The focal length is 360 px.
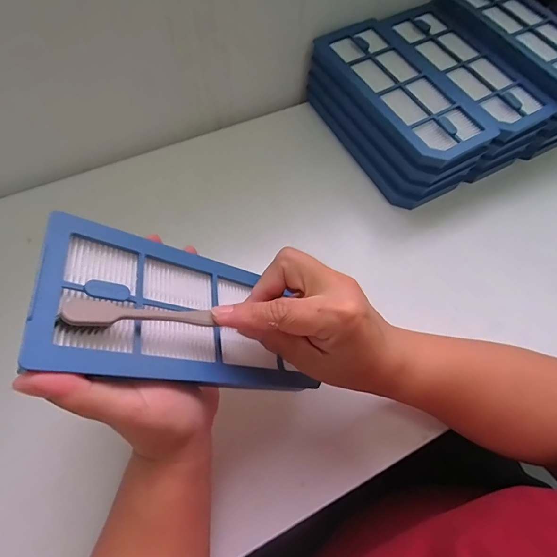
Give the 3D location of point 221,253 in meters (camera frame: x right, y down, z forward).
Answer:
(-0.100, -0.044, 0.635)

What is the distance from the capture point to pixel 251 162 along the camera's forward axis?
557 mm

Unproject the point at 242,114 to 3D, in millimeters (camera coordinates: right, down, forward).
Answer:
(-45, -204, 455)

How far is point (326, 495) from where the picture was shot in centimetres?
28.5

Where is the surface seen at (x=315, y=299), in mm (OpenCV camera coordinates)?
(21, 12, 211)

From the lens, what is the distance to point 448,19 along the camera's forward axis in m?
0.43

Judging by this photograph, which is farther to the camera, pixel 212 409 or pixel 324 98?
pixel 324 98

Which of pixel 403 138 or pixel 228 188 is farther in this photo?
pixel 228 188

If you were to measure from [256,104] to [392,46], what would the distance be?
169 mm

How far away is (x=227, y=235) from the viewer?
24.47 inches

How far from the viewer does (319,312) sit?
20.3cm

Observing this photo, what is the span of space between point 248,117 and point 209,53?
0.10 meters

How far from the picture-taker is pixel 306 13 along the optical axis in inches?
14.97

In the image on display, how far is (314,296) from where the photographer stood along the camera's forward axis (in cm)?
21.3

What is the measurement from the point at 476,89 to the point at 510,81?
0.04m

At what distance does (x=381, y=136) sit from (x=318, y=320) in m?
0.26

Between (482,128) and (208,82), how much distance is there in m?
0.29

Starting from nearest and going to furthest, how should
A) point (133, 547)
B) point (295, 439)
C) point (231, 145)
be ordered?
point (133, 547), point (295, 439), point (231, 145)

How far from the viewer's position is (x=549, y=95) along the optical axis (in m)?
0.38

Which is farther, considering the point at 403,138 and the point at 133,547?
the point at 403,138

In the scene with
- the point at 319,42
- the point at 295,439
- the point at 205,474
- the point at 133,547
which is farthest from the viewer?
the point at 319,42

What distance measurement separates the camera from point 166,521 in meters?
0.20

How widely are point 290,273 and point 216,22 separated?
28.5 centimetres
